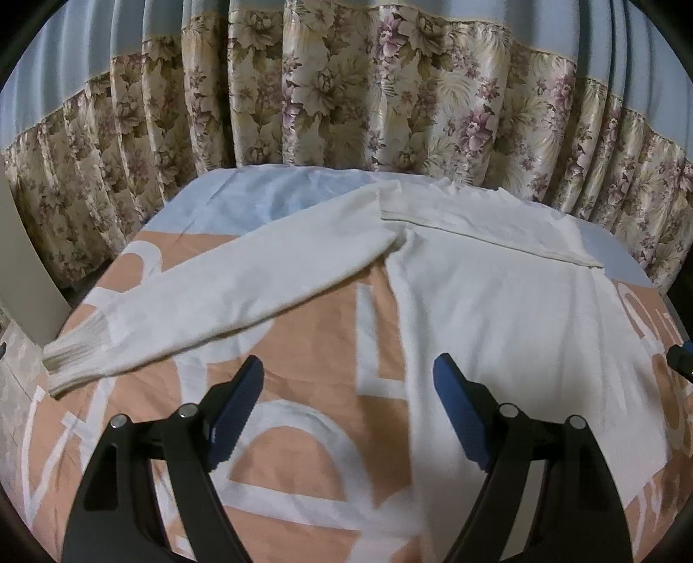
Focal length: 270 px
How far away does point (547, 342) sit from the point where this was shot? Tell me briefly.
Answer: Approximately 201 mm.
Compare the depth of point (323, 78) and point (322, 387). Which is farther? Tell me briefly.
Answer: Point (323, 78) is deeper.
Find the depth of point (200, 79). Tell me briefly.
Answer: Around 429 mm.
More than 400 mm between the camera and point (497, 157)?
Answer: Yes
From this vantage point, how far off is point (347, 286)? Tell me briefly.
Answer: Depth: 250 mm.
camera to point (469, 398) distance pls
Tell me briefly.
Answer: Close to 78 mm.
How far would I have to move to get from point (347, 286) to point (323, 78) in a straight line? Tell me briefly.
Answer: Just about 542 mm.
